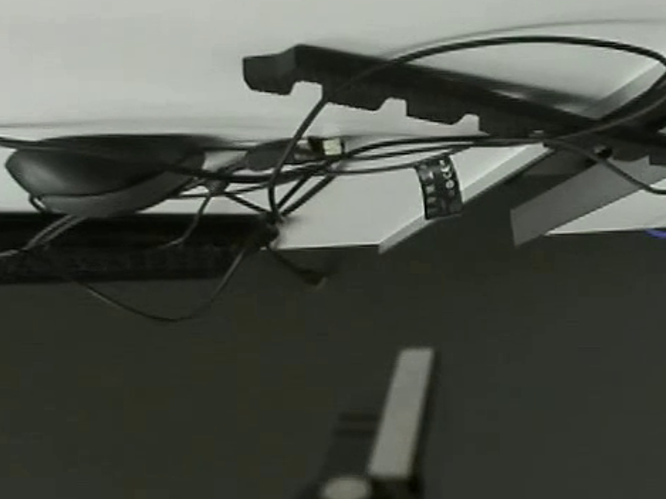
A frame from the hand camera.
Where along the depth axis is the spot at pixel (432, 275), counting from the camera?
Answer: Roughly 113.7 cm from the viewpoint.
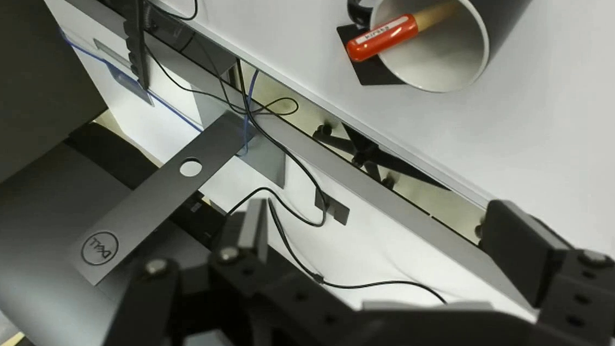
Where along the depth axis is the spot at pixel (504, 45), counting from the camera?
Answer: Roughly 33.1 cm from the viewpoint.
